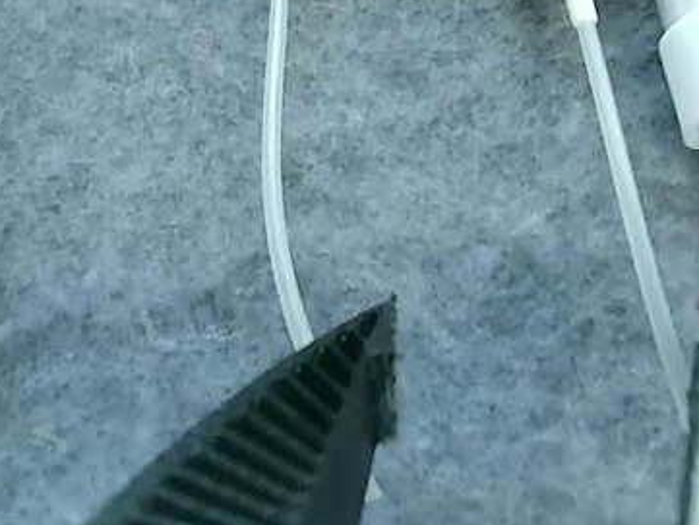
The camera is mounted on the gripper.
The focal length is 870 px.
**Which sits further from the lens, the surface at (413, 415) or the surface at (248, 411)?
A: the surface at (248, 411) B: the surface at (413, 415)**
B

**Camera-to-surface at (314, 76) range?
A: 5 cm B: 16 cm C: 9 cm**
B

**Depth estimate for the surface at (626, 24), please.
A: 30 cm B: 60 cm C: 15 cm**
C

